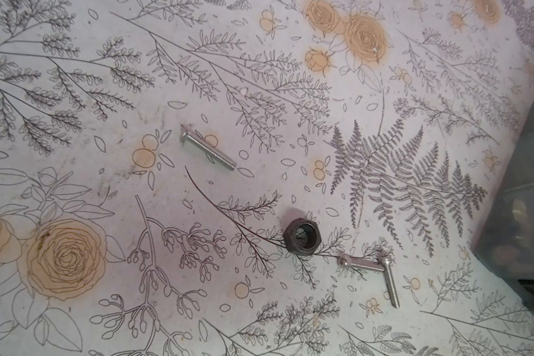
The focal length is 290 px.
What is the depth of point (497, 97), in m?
0.277
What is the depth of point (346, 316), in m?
0.191
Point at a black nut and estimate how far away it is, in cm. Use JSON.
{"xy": [302, 237], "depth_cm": 18.9}
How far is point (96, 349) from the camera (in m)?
0.147
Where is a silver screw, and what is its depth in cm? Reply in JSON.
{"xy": [189, 136], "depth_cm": 17.8}
